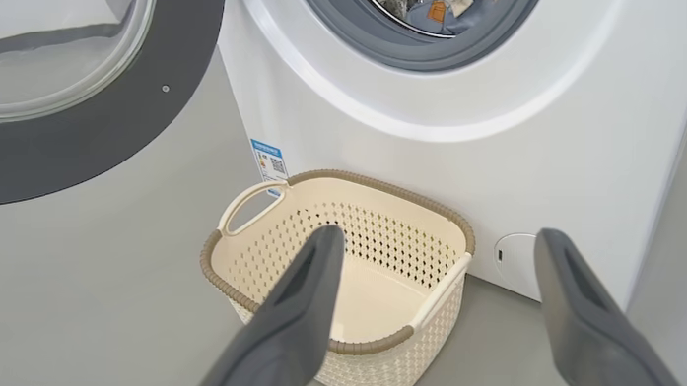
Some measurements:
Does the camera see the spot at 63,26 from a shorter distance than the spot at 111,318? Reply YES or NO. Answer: YES.
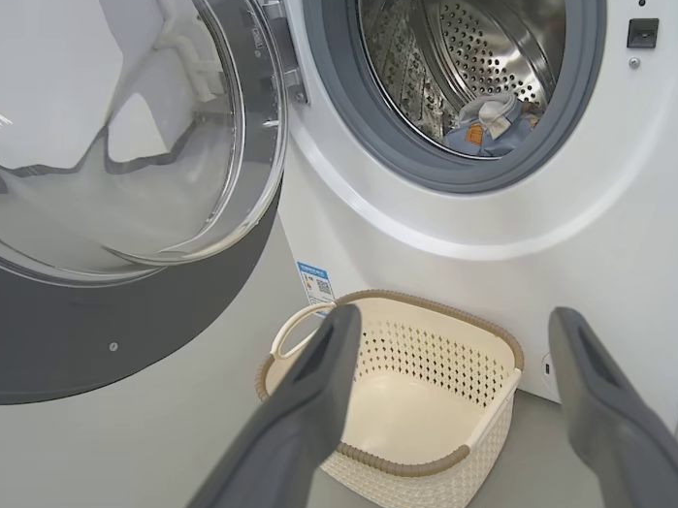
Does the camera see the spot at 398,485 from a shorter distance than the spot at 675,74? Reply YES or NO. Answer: NO.
